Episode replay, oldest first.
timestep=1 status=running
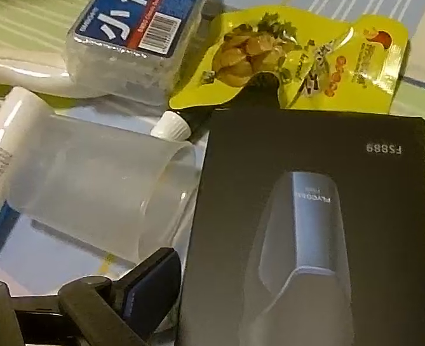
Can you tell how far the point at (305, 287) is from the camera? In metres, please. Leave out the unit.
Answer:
0.11
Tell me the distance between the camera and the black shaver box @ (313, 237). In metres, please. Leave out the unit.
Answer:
0.12
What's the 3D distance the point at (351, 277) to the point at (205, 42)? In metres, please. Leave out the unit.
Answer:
0.16
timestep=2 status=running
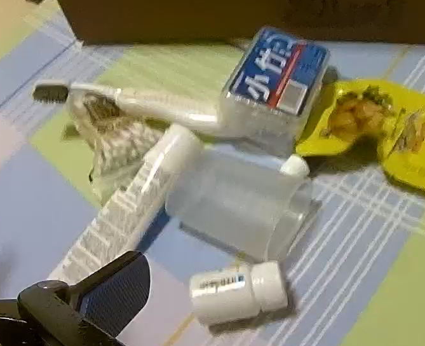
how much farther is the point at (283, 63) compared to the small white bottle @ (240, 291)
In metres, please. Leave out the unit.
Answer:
0.07
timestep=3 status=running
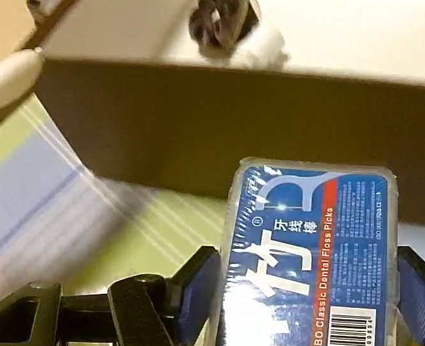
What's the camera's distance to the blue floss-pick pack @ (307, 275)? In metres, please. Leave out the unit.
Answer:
0.12
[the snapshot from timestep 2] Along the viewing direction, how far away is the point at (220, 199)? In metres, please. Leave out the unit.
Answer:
0.26
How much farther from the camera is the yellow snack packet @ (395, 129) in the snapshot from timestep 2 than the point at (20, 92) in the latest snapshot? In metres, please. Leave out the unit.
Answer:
0.04
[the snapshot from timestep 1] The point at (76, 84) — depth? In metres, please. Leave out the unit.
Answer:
0.23
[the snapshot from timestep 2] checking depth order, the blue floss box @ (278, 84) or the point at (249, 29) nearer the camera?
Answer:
blue floss box @ (278, 84)
